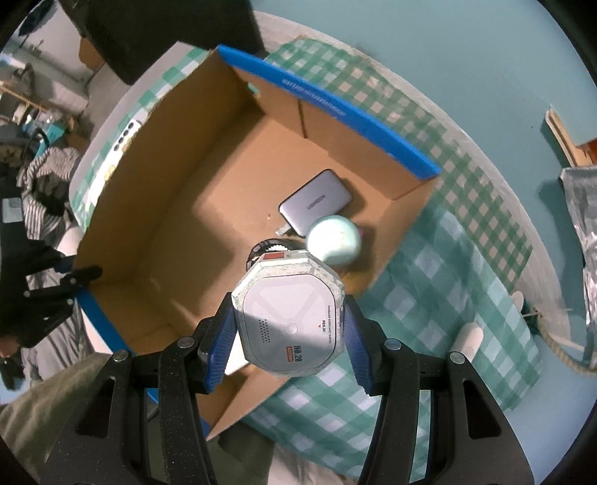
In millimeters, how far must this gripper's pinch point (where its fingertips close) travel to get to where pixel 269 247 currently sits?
106

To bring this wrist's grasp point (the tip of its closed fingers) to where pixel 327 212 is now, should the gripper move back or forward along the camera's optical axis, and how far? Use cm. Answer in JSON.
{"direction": "forward", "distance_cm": 8.2}

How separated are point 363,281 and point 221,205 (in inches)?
7.39

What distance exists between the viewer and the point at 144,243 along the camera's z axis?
0.271 meters

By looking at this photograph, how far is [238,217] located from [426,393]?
34.8 cm

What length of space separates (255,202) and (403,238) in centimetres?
17.3

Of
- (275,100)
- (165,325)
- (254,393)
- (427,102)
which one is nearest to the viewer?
(254,393)

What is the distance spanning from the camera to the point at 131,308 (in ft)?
0.766

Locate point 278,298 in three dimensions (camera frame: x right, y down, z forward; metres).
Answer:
(-0.005, 0.027, 0.107)

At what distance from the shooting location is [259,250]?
9.04 inches

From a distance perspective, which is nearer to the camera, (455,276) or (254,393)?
(254,393)

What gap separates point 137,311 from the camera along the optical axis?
23.8 centimetres

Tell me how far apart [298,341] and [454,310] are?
9.46 inches

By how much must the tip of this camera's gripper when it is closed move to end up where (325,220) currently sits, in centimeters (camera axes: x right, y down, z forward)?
(2.7, -5.3, 4.8)

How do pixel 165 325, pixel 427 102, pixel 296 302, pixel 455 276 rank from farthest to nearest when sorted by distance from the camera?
pixel 427 102 → pixel 165 325 → pixel 455 276 → pixel 296 302

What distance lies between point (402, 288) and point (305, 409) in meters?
0.201

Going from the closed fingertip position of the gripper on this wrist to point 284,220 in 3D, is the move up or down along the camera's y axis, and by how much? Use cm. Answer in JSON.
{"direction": "up", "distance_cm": 6.0}

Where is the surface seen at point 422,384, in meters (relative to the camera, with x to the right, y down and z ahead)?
(0.049, 0.052, 0.062)

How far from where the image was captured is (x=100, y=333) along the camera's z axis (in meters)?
0.163

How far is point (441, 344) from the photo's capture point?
0.228m

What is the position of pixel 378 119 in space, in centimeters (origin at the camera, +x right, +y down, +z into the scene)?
(26.3, -36.1, 57.3)

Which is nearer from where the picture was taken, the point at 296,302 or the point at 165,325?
the point at 296,302

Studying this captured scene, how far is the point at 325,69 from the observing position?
591mm

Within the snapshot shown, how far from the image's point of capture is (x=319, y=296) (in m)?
0.106

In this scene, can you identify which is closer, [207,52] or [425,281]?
[425,281]

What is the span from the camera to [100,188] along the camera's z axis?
289 mm

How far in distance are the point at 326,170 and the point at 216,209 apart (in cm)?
13.6
